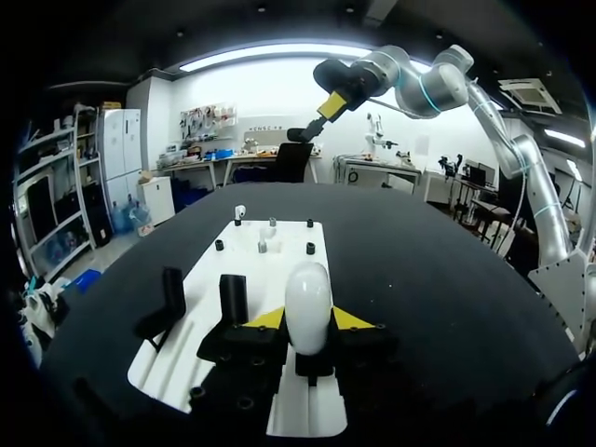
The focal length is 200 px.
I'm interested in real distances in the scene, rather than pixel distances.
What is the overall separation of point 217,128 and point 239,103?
1.817 ft

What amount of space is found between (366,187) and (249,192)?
0.400 metres

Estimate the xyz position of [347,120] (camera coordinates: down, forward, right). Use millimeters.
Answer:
(-1731, 2593, 547)

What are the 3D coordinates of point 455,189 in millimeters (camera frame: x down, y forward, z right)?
(-847, 2900, 2708)

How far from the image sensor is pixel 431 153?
8.831 ft

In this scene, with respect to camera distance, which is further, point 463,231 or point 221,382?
point 463,231

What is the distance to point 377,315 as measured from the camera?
16.5 cm

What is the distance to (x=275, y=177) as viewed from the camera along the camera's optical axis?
2010 millimetres

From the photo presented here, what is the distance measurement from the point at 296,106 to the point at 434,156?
242.8 centimetres

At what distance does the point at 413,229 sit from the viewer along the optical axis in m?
0.352

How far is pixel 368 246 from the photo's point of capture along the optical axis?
0.931 feet

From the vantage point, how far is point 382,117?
2551 millimetres

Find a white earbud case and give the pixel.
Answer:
(308,306)

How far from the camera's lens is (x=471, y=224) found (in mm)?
2376

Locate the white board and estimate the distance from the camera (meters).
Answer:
(279, 244), 0.262 meters

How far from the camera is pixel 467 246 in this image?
11.66 inches

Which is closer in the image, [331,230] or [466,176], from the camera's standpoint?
[331,230]

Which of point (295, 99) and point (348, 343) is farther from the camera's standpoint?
point (295, 99)

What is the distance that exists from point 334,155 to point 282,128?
912mm
